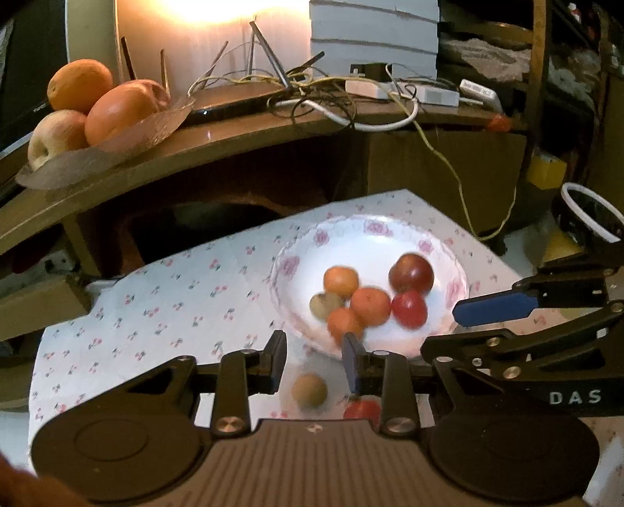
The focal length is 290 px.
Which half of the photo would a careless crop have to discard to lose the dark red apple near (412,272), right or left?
Right.

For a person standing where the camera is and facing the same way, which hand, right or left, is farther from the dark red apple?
Left.

